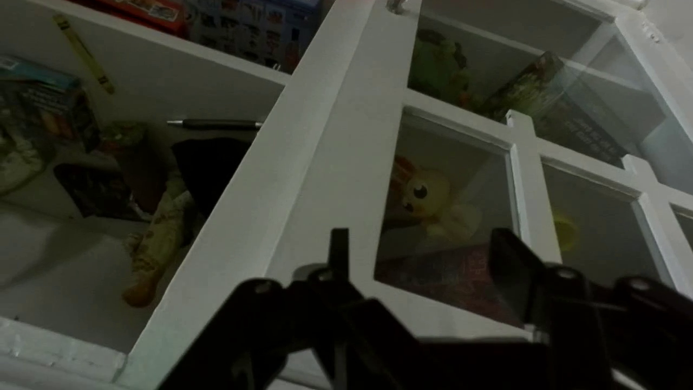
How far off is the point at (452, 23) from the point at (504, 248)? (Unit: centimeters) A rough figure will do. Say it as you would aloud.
Fifty-four centimetres.
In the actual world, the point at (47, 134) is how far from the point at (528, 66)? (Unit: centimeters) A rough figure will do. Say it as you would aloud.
Sixty-eight centimetres.
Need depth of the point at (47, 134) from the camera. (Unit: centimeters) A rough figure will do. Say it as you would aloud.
Forty-nine centimetres.
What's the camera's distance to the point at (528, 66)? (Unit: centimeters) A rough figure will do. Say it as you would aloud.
Sixty-three centimetres.
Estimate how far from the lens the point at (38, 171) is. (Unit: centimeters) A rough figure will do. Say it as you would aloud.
Fifty-two centimetres.
